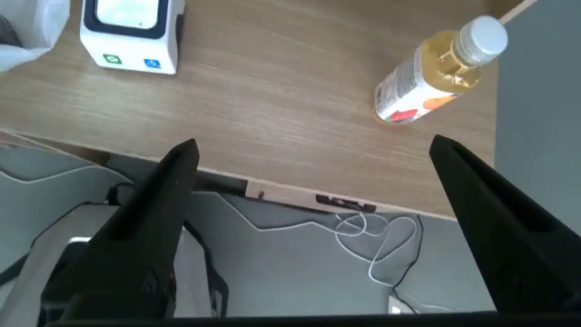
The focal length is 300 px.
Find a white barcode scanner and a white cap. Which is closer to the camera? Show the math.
White barcode scanner: at (130, 27), depth ≈ 32.8 cm
White cap: at (481, 42), depth ≈ 26.8 cm
Comparison: 26.8 < 32.8
Closer to the camera: white cap
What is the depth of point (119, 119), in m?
0.364
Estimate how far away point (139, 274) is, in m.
0.069
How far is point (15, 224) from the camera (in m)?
0.947
